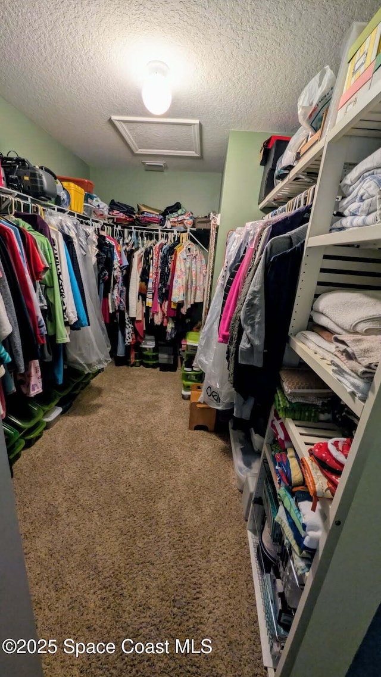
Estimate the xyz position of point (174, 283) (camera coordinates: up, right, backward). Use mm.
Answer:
(626, -178, -2666)

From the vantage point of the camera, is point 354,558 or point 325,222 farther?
point 325,222

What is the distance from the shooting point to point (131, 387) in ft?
8.52

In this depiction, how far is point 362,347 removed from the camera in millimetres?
542

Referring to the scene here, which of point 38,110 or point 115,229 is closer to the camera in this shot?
point 38,110

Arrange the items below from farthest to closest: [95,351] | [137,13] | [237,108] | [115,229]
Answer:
[115,229] → [95,351] → [237,108] → [137,13]

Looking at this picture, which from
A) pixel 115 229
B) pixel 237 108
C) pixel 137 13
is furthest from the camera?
pixel 115 229

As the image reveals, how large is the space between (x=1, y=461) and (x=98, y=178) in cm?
359

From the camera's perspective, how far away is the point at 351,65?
69cm

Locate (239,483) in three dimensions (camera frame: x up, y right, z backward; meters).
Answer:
(-0.91, 0.31, -1.48)

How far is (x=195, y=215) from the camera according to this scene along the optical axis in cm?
319

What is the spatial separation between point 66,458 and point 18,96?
2.67m

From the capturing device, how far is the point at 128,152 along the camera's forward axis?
98.5 inches

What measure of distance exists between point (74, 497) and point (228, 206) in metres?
2.38

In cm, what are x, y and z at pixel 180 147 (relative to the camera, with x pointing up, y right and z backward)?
(186, -10, -230)

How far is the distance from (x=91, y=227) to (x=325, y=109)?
6.83 ft

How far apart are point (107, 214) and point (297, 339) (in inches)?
103

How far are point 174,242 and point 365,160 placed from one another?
7.51 feet

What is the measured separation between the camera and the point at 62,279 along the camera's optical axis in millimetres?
1666

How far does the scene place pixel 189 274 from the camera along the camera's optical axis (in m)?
2.73

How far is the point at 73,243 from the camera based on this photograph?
6.07 ft

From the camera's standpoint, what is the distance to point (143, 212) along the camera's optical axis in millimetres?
2873

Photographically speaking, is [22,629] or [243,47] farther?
[243,47]
